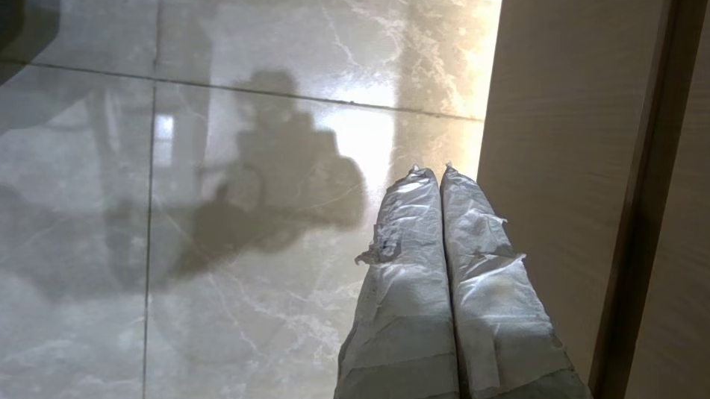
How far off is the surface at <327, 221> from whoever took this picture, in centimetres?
73.5 cm, roughly.
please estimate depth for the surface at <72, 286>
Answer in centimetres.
The surface at <72, 286> sits about 72.7 cm away.
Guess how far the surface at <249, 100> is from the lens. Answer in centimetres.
Close to 70.2 cm.
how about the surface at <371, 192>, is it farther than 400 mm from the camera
Yes.
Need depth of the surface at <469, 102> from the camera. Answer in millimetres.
Roughly 722 mm.
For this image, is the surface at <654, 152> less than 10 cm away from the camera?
No.
